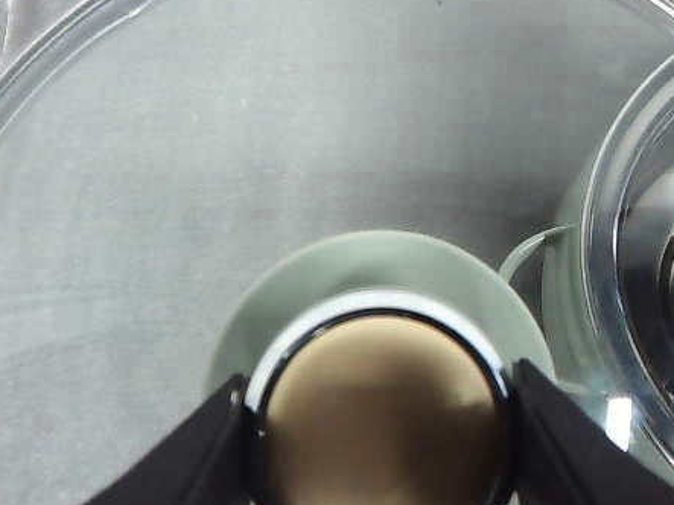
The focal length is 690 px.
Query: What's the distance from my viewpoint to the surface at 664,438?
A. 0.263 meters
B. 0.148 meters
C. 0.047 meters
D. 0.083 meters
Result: A.
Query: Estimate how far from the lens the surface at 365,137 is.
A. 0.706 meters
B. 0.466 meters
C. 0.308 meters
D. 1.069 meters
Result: B.
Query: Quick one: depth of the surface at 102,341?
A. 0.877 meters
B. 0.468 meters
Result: B.
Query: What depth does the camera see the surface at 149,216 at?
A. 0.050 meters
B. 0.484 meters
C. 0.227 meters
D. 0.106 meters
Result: B.
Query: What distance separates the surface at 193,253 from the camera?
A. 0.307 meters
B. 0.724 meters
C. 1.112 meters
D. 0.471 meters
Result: D.
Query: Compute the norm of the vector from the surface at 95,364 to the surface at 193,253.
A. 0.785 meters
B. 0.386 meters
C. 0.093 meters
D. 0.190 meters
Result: C.
